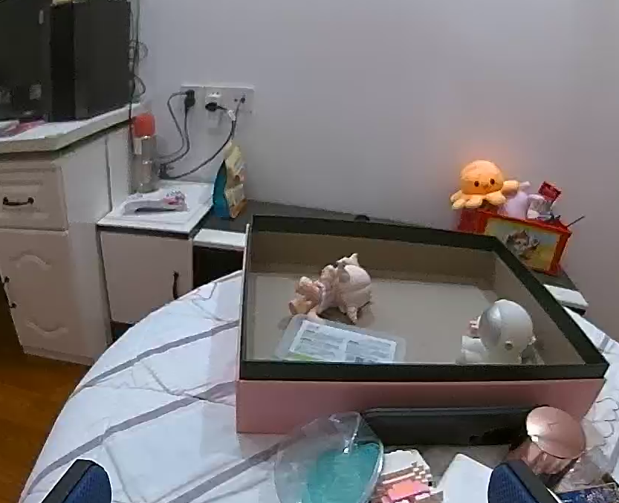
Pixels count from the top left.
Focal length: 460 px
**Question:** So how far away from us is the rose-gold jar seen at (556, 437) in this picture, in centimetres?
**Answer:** approximately 24 cm

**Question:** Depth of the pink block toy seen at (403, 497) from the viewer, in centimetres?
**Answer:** approximately 21 cm

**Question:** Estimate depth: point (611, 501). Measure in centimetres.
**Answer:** approximately 22 cm

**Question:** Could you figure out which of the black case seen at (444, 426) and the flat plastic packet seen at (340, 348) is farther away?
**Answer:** the flat plastic packet

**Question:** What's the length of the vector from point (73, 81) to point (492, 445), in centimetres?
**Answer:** approximately 130 cm

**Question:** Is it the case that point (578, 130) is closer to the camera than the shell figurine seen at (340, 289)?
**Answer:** no

